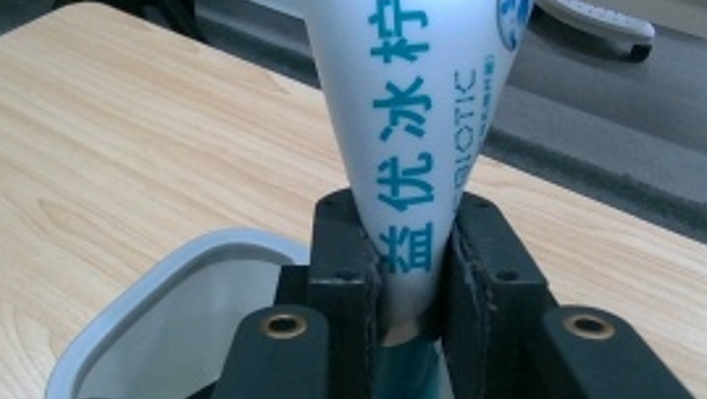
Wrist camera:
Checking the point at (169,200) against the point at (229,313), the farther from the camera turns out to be the point at (169,200).
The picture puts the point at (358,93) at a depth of 3.0 inches.
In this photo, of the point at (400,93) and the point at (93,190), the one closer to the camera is the point at (400,93).
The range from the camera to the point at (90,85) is 15.4 inches.
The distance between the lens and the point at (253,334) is 2.7 inches.
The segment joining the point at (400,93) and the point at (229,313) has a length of 4.9 inches.
